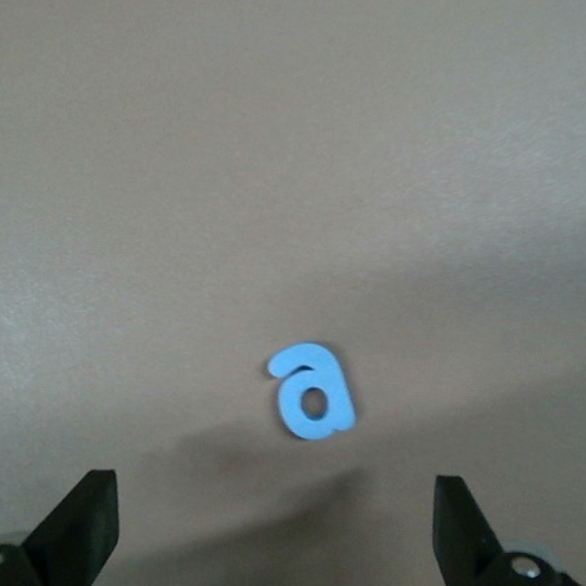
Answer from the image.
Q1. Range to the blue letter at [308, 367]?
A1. 188 mm

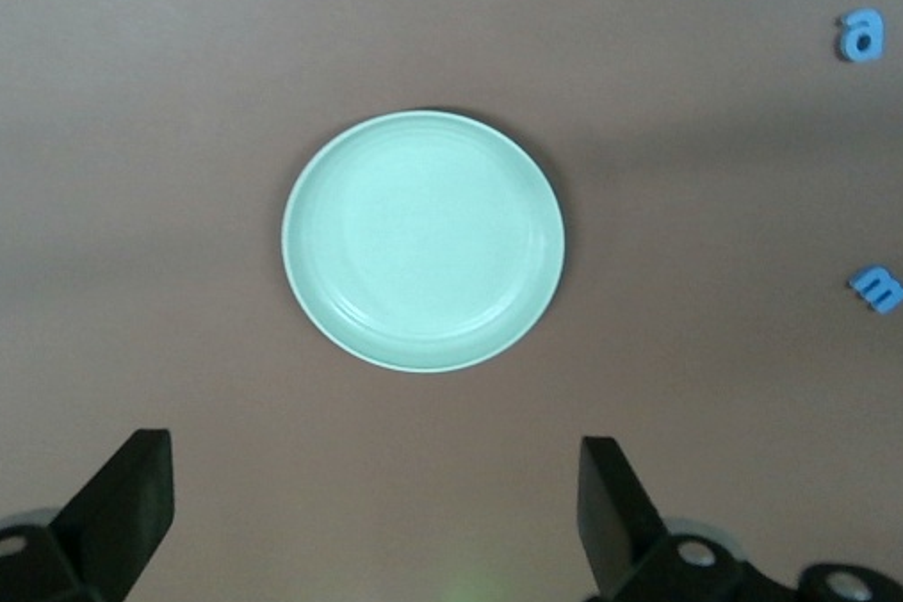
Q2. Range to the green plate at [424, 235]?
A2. 511 mm

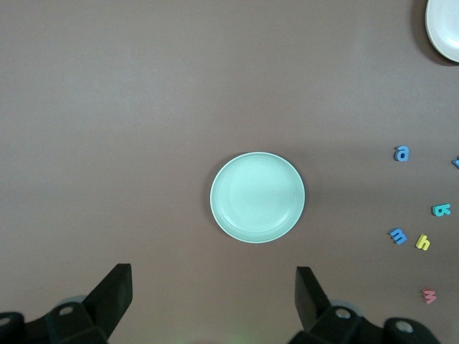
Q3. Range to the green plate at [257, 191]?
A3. 602 mm

